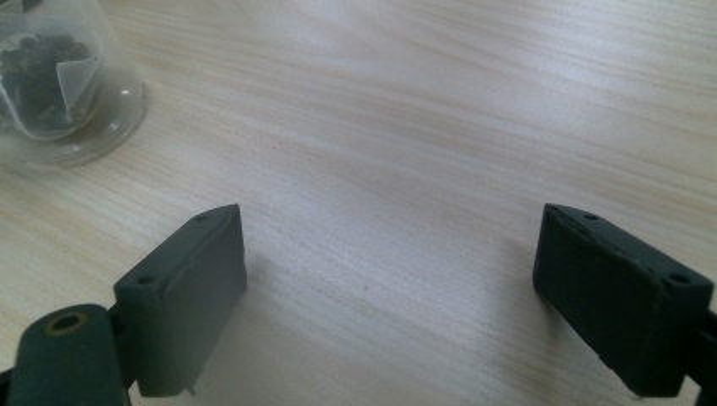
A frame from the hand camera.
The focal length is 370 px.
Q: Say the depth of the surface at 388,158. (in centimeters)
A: 13.7
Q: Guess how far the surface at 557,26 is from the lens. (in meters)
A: 0.169
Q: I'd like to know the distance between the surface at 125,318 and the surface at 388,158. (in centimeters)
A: 9.7
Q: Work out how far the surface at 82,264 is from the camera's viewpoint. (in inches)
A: 4.8
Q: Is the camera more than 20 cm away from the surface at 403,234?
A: No.
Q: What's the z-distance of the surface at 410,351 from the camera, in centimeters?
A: 10.6
